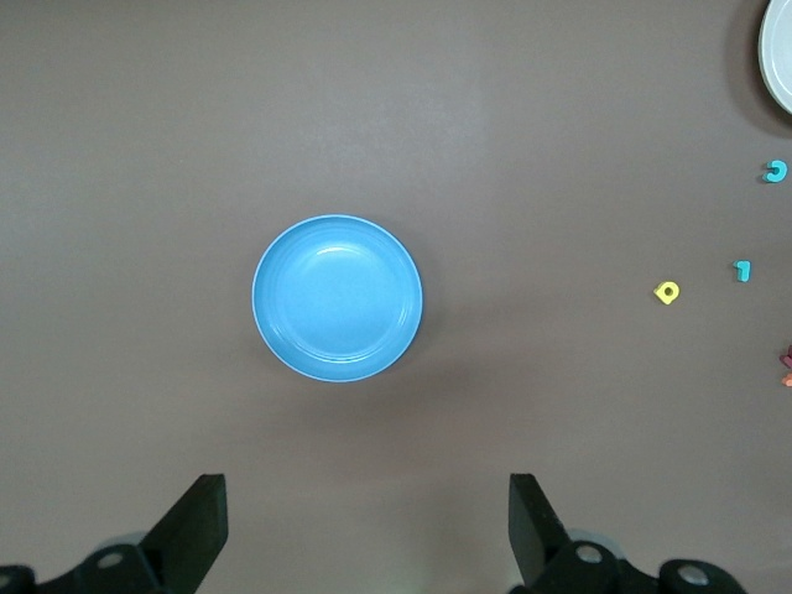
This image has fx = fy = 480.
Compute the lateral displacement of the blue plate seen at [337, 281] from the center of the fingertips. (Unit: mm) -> left 65 mm
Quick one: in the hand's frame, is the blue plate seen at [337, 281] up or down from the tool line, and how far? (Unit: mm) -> up 51 mm
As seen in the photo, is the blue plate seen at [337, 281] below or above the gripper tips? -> above
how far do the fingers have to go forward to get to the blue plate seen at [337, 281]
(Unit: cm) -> 41.6 cm
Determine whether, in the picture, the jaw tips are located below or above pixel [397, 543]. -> above
